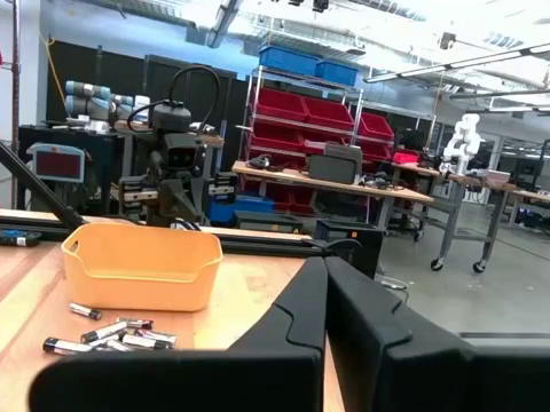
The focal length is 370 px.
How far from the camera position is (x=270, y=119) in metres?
3.509

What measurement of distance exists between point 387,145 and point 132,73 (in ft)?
8.896

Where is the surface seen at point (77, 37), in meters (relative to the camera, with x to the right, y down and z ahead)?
(-2.285, -1.955, 4.346)

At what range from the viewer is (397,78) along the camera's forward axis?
5046mm

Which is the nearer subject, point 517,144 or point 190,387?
point 190,387

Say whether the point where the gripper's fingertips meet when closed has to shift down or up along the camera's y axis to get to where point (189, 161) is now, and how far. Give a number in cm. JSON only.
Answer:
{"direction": "up", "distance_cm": 8.7}

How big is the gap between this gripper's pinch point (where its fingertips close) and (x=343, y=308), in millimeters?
30

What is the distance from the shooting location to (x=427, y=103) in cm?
514.4

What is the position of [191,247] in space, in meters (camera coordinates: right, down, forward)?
(-0.140, 0.071, 0.632)

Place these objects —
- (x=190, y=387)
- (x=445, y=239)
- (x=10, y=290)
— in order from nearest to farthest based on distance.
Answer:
1. (x=190, y=387)
2. (x=10, y=290)
3. (x=445, y=239)

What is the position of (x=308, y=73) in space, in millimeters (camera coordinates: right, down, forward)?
(344, -1340, 3757)

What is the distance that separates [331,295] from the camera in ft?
0.281

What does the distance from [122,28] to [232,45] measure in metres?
1.312

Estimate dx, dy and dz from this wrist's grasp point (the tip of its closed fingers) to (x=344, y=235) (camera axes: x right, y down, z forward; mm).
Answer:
(472, 185, 2479)

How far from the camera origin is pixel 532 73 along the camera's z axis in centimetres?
495.5

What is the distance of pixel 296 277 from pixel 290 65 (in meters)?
3.913

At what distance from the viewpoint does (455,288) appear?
10.138ft

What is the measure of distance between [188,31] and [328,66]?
1.987m

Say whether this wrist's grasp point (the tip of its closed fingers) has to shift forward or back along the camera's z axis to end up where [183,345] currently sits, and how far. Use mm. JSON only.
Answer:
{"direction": "forward", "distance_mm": 326}

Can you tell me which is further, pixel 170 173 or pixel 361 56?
pixel 361 56

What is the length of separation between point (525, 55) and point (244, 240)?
558.4cm

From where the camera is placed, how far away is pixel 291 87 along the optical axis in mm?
3872

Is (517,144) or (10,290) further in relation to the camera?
(517,144)

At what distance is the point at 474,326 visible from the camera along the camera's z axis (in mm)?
2452

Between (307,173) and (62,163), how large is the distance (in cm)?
181.8

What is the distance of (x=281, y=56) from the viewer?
371.5cm

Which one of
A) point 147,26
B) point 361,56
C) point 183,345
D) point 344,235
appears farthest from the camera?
point 361,56
